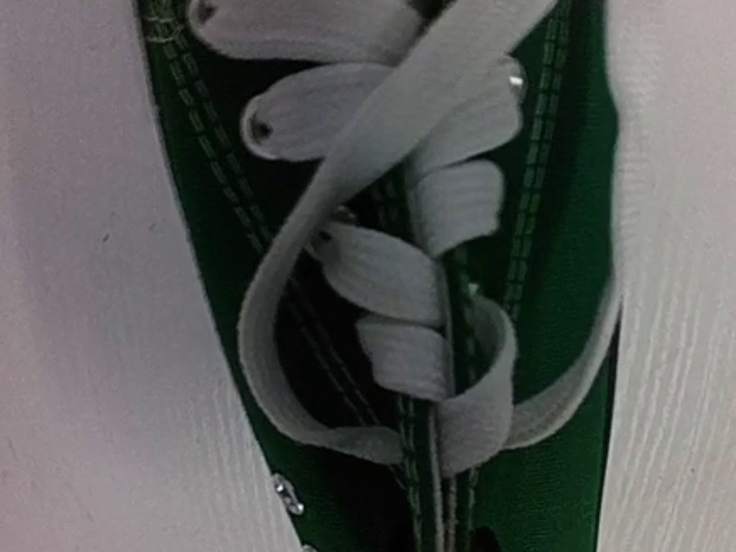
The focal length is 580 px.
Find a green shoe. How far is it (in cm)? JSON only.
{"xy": [373, 44], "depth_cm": 8.9}
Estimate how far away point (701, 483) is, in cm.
16.1
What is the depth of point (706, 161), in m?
0.135
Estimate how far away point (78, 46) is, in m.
0.105
